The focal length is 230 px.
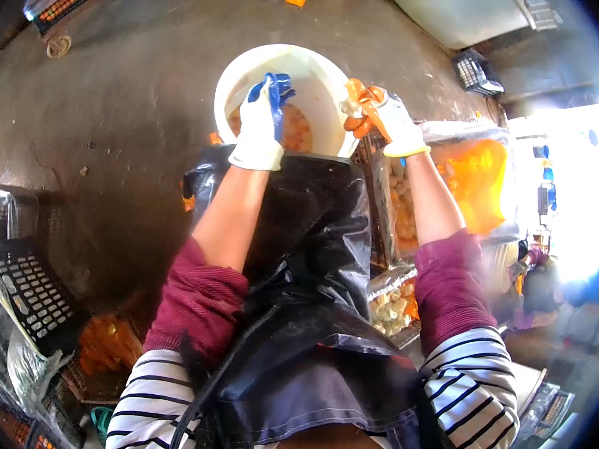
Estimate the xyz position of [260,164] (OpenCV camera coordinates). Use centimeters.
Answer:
(-4.8, -7.4, 27.8)

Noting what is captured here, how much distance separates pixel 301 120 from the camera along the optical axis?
70.7 centimetres

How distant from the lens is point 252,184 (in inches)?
11.10

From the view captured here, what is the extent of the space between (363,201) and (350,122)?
0.447 feet

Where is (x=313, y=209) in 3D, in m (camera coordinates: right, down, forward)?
(0.021, -0.022, 0.342)

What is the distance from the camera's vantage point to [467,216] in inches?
25.92

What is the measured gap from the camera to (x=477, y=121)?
1.271 meters

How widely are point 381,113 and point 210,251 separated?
308mm

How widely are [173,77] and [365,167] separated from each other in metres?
0.730

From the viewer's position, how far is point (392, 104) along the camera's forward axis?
0.293 m

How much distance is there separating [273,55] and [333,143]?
0.342 m

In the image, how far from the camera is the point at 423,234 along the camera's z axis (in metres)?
0.314

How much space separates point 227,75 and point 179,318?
43.9 cm

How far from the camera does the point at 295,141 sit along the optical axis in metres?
0.709

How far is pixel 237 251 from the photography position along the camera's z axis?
10.76 inches

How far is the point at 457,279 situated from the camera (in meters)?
0.218

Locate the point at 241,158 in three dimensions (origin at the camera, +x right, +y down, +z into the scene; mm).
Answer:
(-71, -82, 272)

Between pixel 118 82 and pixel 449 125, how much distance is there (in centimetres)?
115.0
